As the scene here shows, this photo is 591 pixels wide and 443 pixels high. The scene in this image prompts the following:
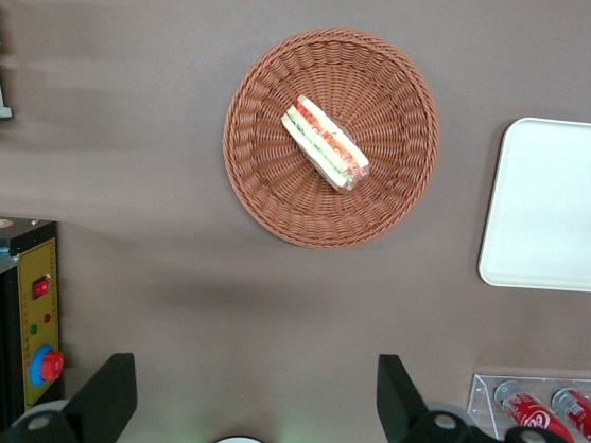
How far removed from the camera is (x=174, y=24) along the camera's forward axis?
57.0 centimetres

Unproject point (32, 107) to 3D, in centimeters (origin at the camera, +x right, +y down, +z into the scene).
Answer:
(-37.5, -16.2, 58.1)

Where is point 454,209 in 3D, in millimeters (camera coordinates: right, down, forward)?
(248, -19, 646)

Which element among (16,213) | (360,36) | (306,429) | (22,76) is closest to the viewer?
(360,36)

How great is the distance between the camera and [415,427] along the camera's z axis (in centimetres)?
10.3

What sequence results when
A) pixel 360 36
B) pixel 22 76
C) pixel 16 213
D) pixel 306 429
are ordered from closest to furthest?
1. pixel 360 36
2. pixel 22 76
3. pixel 16 213
4. pixel 306 429

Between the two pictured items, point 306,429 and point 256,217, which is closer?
point 256,217

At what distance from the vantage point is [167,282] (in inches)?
25.33

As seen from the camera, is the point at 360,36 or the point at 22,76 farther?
the point at 22,76

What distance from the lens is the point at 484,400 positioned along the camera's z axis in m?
0.71

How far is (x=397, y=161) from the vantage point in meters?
0.61

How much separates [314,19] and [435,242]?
1.244 feet

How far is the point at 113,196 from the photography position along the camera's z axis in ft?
2.01

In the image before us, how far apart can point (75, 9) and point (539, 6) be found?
64.8 cm

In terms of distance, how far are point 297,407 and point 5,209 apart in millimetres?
561

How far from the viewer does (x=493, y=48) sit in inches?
23.63

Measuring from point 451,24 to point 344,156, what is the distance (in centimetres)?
27.0

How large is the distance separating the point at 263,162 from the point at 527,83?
1.339 feet

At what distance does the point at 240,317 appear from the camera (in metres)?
0.66

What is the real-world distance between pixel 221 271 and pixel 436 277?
34.6cm

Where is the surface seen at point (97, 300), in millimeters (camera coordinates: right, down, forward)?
(-314, 125, 643)

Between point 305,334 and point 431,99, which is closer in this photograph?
point 431,99

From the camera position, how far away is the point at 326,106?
1.959ft
